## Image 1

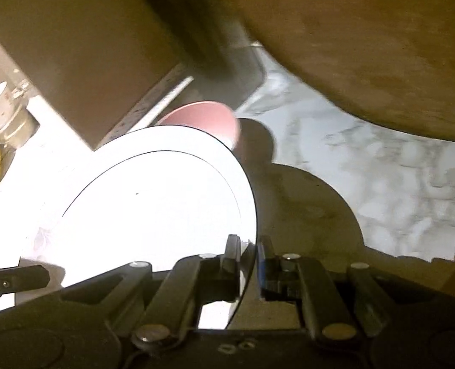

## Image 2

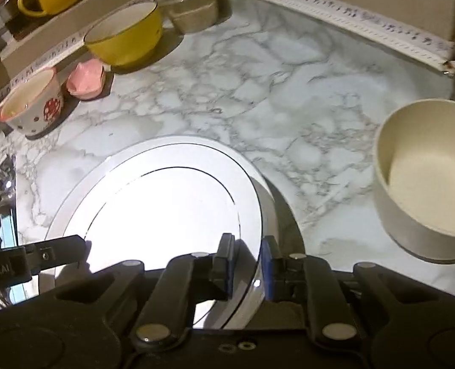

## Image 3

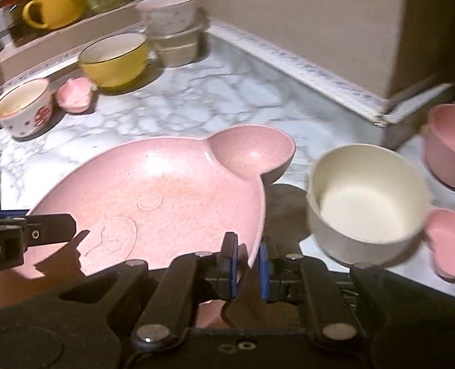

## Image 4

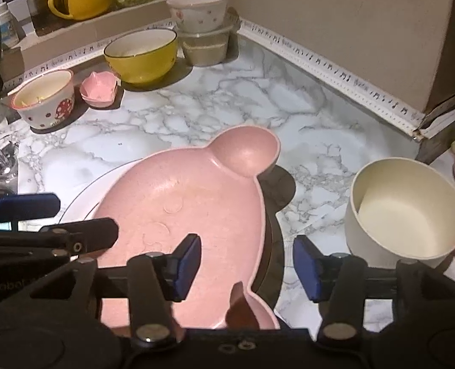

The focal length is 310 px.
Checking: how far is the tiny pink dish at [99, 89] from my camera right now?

Approx. 510 mm

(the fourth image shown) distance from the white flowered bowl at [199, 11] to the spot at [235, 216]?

Approx. 374 mm

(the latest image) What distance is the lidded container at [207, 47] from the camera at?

Approx. 534 mm

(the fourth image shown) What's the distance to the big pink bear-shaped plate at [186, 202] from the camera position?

Approx. 299 mm

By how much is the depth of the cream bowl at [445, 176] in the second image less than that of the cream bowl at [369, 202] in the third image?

92 mm

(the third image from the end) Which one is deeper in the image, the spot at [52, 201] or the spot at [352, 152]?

The spot at [52, 201]

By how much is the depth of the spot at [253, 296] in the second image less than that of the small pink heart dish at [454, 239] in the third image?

111 mm

